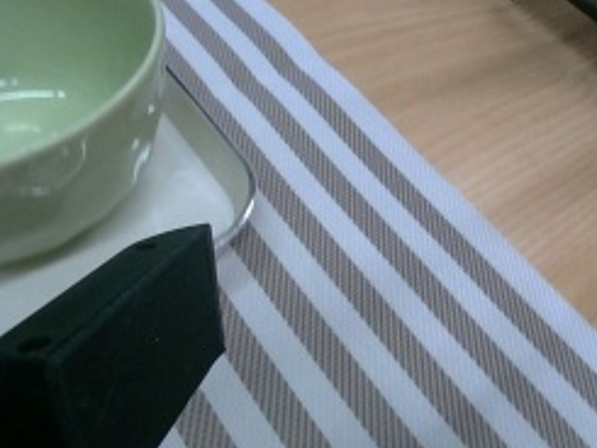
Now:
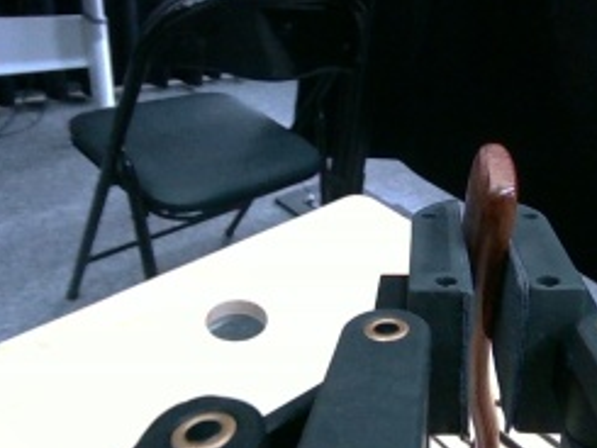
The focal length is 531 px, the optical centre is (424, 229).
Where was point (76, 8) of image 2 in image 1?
out of view
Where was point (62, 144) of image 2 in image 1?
out of view
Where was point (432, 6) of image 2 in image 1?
out of view
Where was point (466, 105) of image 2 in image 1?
out of view
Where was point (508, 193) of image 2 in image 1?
moved
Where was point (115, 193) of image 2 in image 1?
out of view
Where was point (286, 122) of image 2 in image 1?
out of view
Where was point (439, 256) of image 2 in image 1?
on the gripper
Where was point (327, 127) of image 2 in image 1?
out of view
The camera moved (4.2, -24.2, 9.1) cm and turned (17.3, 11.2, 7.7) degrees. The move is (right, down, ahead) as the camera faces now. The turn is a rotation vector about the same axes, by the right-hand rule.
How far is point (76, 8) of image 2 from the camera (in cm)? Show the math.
In image 1: out of view, so can't triangulate
Depth ≈ 165.9 cm
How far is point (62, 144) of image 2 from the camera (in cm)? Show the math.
In image 1: out of view, so can't triangulate
Depth ≈ 167.5 cm
